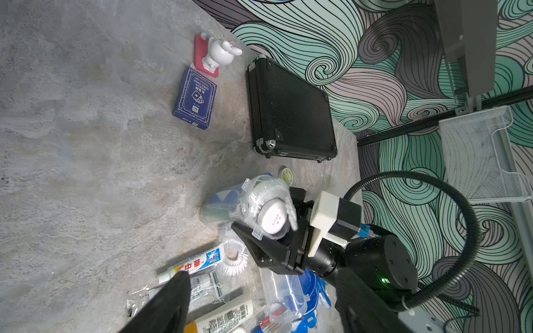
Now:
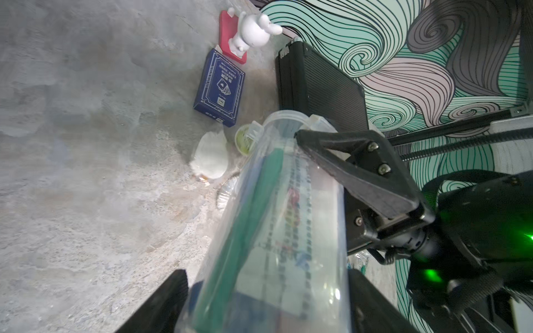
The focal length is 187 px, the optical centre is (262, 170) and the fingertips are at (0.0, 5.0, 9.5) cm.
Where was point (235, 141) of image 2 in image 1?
[210, 141]
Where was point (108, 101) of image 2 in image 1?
[102, 111]
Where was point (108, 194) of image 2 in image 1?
[103, 182]
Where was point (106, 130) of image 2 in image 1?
[101, 133]
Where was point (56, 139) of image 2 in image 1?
[62, 140]
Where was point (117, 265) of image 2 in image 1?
[111, 237]
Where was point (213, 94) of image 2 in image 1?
[188, 103]
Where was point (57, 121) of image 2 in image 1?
[63, 127]
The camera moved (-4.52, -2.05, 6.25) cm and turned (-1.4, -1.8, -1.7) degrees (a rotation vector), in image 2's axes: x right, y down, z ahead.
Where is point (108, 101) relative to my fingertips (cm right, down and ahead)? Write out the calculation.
Same point in image 1: (102, 111)
Lens distortion: small
Corrected for the turn = (102, 111) rotated by (1.4, 1.8, 1.7) degrees = (112, 103)
Parallax in x = 112 - 108 = 4 px, too small to triangulate
Depth ≈ 20.1 cm
Right of the camera ≈ -16.6 cm
Down from the camera ≈ -6.9 cm
From the fingertips = (right, down, depth) - fingertips = (-16.6, -6.9, 20.1) - (0.0, 5.0, 9.5) = (-16.6, -11.9, 10.6) cm
If I closed now, would that point be between the fingertips? no
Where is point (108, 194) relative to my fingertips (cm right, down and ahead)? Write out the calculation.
Same point in image 1: (103, 182)
Lens distortion: small
Corrected for the turn = (103, 182) rotated by (1.4, 1.8, 1.7) degrees = (113, 173)
Parallax in y = 173 - 194 = -21 px
Pixels from centre = 173 - 170 = 3 px
Depth = (focal length · move down - pixels from centre · move ahead) / parallax = (187 · (-2.05) - 3 · 6.25) / (-21) = (-383.35 - 18.75) / (-21) = -402.1 / (-21) = 19.1 cm
Right of the camera ≈ -15.8 cm
Down from the camera ≈ 2.3 cm
From the fingertips = (right, down, depth) - fingertips = (-15.8, 2.3, 19.1) - (0.0, 5.0, 9.5) = (-15.8, -2.7, 9.6) cm
If I closed now, would that point be between the fingertips? no
